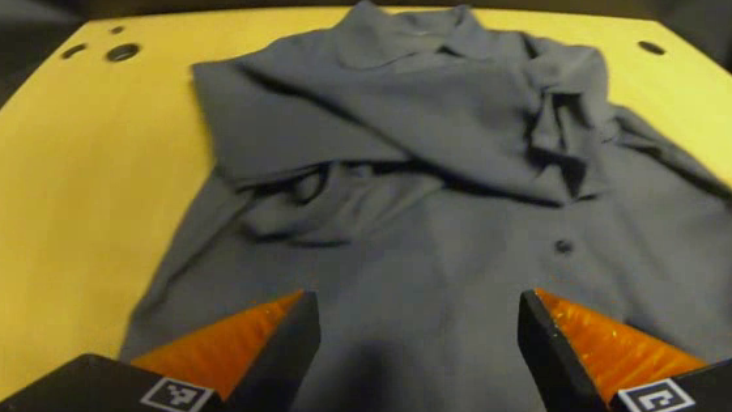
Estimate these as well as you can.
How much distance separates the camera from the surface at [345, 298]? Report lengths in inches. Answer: The depth is 10.2 inches.
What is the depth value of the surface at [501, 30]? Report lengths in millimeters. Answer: Roughly 534 millimeters.
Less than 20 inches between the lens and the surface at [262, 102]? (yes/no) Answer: Yes
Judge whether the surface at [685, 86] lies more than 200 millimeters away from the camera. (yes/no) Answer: Yes
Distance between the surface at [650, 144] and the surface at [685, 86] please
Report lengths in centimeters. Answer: Looks like 30.2 centimeters.
